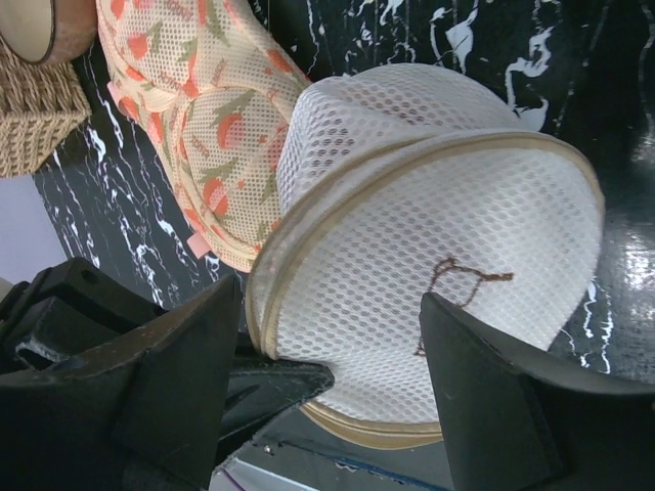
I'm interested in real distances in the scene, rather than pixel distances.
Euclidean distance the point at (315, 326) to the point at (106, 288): 8.7 cm
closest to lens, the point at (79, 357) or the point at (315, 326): The point at (79, 357)
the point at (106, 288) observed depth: 16.3 cm
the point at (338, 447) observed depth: 42.4 cm
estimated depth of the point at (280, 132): 27.2 cm
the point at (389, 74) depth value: 20.3 cm
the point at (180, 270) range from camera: 47.9 cm
